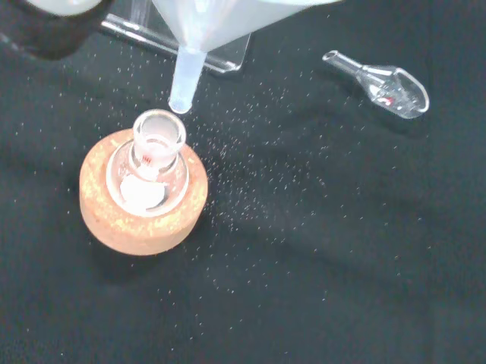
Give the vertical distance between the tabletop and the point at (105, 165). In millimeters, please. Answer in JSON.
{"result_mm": 33}
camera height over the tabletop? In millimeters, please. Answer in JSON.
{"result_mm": 290}
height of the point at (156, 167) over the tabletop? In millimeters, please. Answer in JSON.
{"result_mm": 61}
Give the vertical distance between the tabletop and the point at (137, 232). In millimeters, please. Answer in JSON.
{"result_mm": 29}
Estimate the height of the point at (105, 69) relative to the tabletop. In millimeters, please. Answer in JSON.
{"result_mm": 0}
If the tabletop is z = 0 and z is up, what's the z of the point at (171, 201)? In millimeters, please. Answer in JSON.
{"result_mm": 32}
